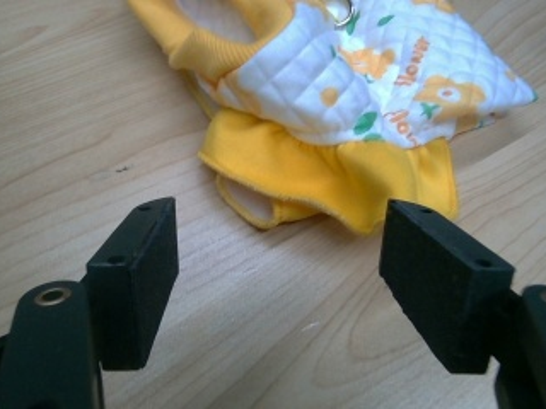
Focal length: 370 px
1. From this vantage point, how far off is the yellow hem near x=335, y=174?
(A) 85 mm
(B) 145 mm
(B) 145 mm
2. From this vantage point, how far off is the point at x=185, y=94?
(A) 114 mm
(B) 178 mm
(B) 178 mm
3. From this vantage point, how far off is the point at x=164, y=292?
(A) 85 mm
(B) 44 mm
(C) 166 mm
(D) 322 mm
(A) 85 mm
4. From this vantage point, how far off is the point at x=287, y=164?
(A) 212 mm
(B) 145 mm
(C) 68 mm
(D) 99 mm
(B) 145 mm
